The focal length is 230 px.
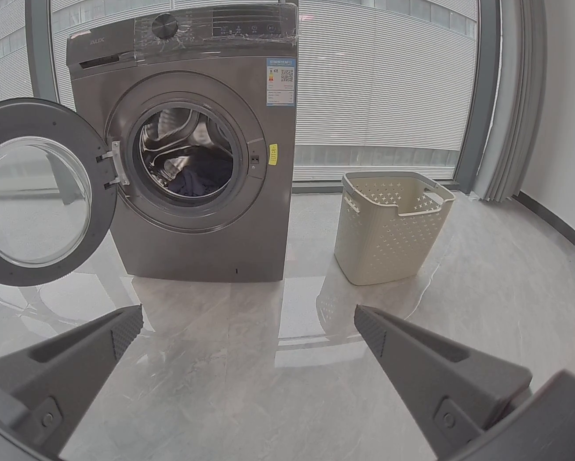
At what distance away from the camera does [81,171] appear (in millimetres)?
395

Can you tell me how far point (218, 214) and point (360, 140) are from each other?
1129 mm

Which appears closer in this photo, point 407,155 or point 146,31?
point 146,31

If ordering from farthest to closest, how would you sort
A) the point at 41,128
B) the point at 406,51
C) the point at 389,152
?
the point at 389,152 > the point at 406,51 > the point at 41,128

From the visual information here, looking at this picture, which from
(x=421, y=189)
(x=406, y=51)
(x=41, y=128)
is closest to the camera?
(x=41, y=128)

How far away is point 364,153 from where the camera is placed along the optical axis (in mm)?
1452

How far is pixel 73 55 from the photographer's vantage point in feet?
0.958

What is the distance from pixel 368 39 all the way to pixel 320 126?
1.913ft

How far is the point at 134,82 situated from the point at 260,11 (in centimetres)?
33.7

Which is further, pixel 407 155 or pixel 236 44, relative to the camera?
pixel 407 155

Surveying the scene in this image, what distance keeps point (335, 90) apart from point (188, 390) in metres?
1.461

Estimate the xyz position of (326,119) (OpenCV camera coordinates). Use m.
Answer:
(0.249, -0.635, 1.251)

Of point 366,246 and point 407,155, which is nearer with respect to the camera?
point 366,246

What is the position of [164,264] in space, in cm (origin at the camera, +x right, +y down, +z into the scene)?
(-42.1, 13.2, 72.8)

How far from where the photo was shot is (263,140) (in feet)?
1.739

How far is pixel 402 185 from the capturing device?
3.008 ft

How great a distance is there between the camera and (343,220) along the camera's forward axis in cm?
85.3

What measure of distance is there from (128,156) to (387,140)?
1.493 meters

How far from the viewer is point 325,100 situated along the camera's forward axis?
3.849ft

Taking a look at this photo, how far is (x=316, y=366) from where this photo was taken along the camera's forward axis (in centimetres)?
60.9

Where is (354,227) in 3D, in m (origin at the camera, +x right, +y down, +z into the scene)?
(0.225, -0.007, 0.773)

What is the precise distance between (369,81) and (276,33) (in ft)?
3.356

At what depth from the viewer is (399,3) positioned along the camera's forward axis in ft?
2.920
